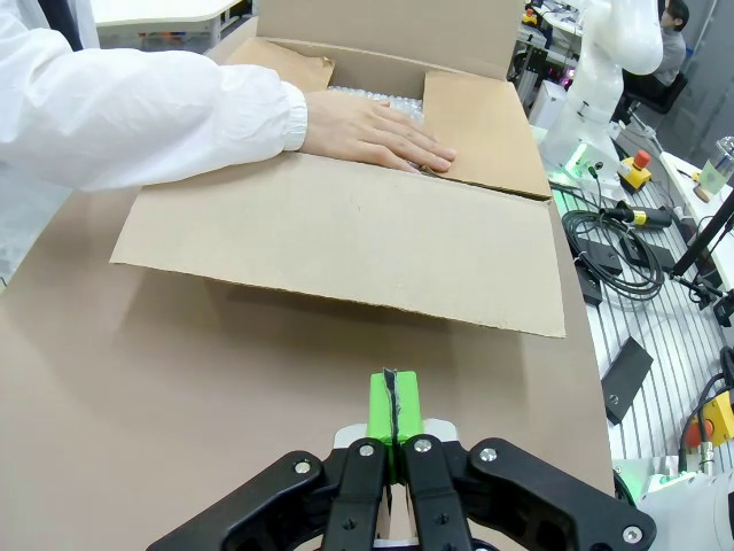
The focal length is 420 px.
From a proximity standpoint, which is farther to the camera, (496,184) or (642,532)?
(496,184)

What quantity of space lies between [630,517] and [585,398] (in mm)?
312

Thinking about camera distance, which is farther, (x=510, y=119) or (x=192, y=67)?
(x=510, y=119)

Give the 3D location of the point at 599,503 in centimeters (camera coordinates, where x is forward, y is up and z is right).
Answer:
(7.5, -5.1, 5.3)

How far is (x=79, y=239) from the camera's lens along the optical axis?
0.357m

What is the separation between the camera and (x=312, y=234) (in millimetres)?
286

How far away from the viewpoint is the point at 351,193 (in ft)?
1.013

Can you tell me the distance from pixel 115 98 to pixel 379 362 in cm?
28.8

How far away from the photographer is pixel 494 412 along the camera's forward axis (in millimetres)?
320

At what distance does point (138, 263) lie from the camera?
257 mm

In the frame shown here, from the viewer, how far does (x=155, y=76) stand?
0.813 feet

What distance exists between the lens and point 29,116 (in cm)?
21.2

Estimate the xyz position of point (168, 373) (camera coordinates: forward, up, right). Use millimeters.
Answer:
(296, -73, -155)

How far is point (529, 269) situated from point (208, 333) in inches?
10.14

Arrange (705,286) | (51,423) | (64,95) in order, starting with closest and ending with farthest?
1. (64,95)
2. (51,423)
3. (705,286)

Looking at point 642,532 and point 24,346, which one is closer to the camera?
point 642,532

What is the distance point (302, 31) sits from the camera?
49.4cm

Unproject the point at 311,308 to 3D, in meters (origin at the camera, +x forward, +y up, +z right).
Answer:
(0.356, -0.023, -0.047)

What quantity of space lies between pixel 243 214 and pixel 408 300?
0.433 feet

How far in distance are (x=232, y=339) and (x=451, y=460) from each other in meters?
0.258

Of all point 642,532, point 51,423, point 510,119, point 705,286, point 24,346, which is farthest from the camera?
point 705,286

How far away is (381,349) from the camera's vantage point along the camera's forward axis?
34.1 centimetres
